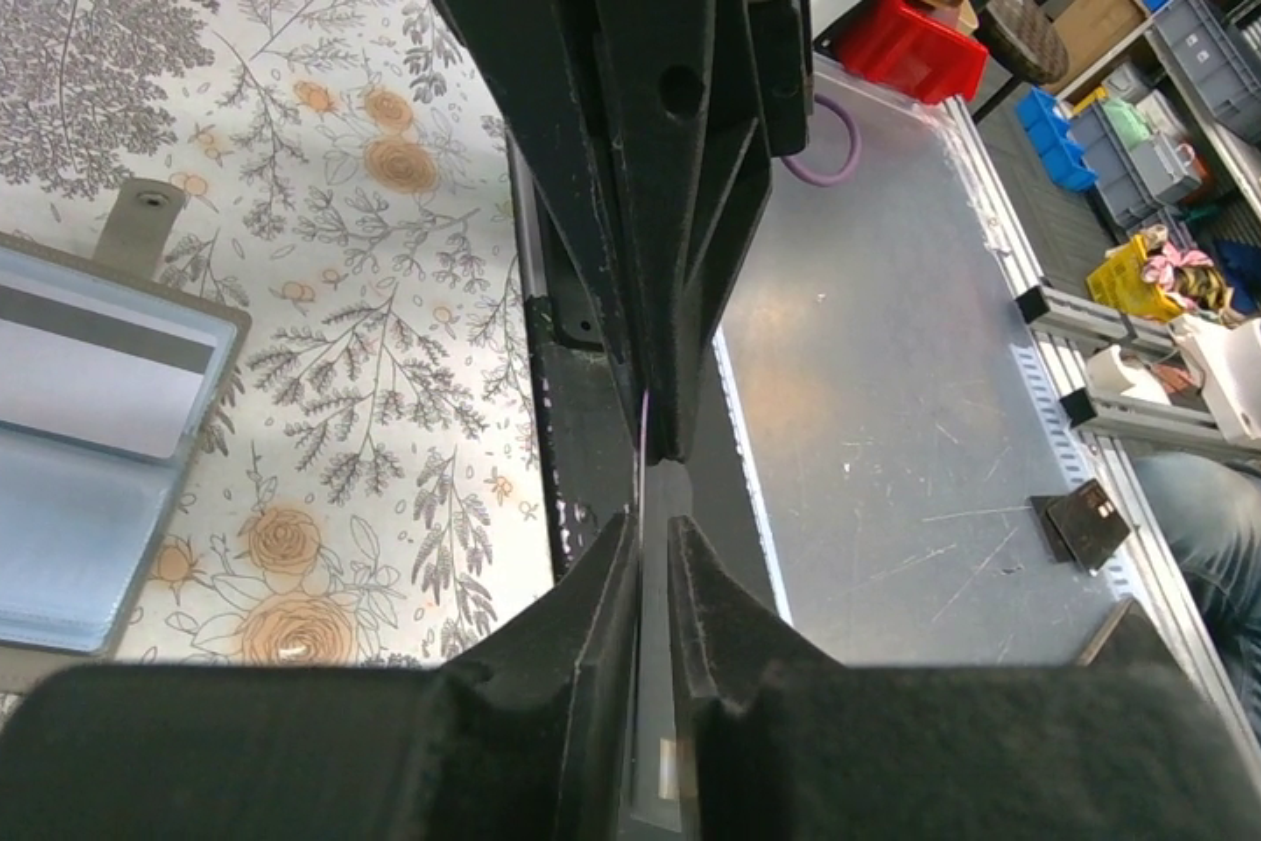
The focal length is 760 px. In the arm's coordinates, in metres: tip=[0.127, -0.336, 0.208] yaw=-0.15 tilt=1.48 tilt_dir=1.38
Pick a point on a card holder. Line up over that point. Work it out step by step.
Card holder: pixel (23, 526)
Where the gripper would land: (417, 723)
Offset right in the image ≈ -0.141 m
Offset up in the image ≈ 0.041 m
Image right, in the arm's axes = (cos(yaw), sin(yaw)) = (cos(-0.15), sin(-0.15)) = (0.989, -0.149)
Image up, in the arm's axes = (-sin(yaw), cos(yaw)) = (0.149, 0.989)
Move = offset right · image right + offset up · image up = -0.141 · (0.989, -0.149) + 0.041 · (0.149, 0.989) = (-0.133, 0.062) m
Goal = tip + move = (0.127, -0.336) + (-0.133, 0.062) = (-0.006, -0.274) m
Distance to move = √((-0.133)² + 0.062²) = 0.147 m
Already lined up (within 0.02 m)? 0.147 ≥ 0.02, so no
